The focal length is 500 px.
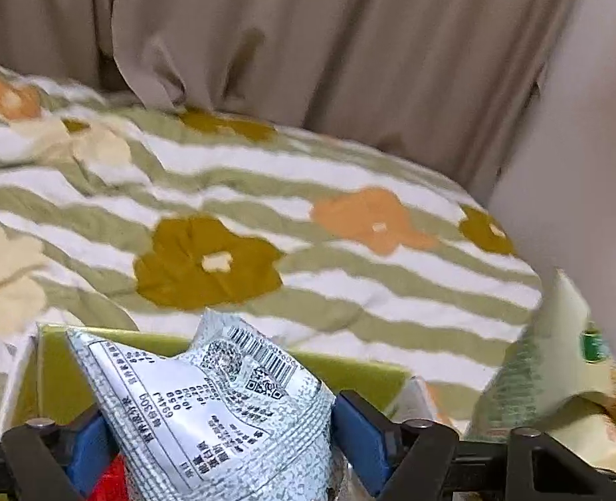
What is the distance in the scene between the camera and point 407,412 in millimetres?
315

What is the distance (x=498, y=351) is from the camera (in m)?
0.896

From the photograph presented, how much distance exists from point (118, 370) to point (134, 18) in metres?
1.118

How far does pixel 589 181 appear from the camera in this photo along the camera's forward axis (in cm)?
119.9

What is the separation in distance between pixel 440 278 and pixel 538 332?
34.31 inches

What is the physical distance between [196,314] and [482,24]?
116.5cm

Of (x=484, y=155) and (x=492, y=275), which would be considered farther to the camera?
(x=484, y=155)

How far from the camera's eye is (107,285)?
26.86 inches

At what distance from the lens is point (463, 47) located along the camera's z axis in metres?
1.316

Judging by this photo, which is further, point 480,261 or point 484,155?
point 484,155

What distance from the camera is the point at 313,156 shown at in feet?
3.777

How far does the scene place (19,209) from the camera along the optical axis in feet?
2.360

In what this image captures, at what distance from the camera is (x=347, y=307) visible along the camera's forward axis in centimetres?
81.6

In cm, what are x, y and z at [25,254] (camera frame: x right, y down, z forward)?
(-40.2, 0.0, 62.8)

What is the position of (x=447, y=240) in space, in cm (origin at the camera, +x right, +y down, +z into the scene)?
(32.5, -2.6, 112.0)

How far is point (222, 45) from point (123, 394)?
1.179 m

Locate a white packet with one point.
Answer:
(214, 427)

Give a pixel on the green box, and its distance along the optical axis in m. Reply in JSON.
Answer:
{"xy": [55, 360], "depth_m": 0.240}

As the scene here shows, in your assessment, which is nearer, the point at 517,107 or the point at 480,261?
the point at 480,261

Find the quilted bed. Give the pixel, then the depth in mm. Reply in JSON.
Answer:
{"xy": [214, 201], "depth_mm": 933}
